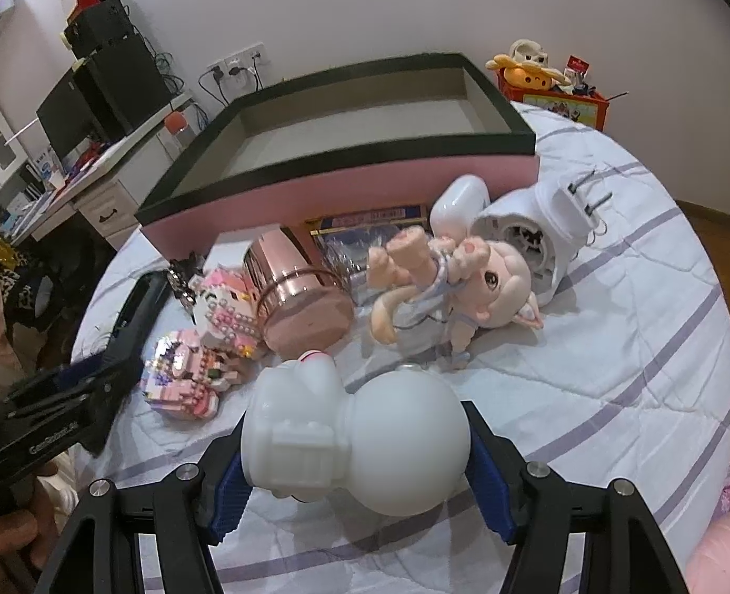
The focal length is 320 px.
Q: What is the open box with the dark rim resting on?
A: The box is on the surface covered with the striped white cloth.
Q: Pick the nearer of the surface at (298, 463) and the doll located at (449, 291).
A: The surface at (298, 463).
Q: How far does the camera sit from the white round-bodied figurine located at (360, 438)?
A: 7.8 centimeters.
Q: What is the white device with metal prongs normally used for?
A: It is used to plug into a wall socket and supply electrical power.
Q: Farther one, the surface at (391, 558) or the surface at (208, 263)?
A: The surface at (208, 263).
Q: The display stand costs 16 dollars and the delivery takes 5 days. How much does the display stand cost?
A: 16 dollars
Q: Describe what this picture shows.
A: A gripper holds a glossy white figurine over a striped white cloth, with small toys, a shiny copper-coloured container and an open box behind it and a desk in the background.
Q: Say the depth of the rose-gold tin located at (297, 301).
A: 13.7 centimeters.
